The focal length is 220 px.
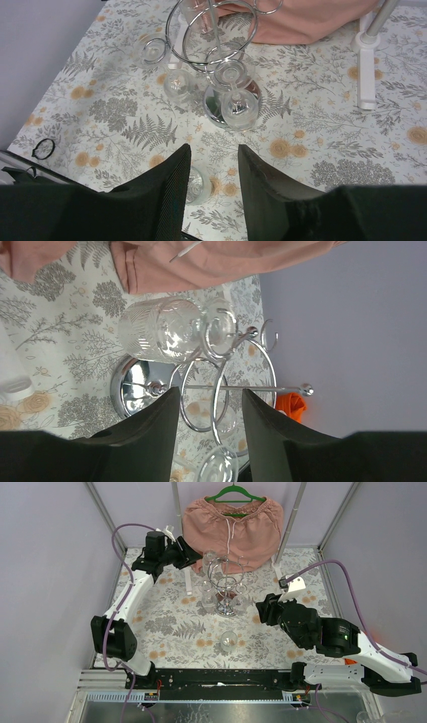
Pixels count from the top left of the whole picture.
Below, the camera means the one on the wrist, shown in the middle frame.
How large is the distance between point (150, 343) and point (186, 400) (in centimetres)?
30.9

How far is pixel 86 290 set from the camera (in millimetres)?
346

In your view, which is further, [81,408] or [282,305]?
[282,305]

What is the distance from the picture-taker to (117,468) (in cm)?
5.5

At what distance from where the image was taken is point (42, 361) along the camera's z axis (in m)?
0.301

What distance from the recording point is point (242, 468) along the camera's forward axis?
0.665m

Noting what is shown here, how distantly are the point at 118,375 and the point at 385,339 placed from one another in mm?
739

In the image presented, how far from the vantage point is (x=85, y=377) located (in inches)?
13.45

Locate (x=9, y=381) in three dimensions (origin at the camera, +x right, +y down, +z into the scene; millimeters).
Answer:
(-248, 21, 259)

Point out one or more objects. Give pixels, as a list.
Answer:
- cut-glass wine glass (166, 330)

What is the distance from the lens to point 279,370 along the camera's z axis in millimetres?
880

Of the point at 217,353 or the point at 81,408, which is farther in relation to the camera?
the point at 81,408

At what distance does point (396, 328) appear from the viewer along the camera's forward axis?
0.623 meters

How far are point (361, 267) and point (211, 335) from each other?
69.5cm

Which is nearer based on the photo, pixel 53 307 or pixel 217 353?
pixel 217 353

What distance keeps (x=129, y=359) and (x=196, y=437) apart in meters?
0.255

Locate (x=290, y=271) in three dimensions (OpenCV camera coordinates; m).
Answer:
(0.274, -0.338, 0.780)

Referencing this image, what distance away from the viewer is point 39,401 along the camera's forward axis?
0.297m
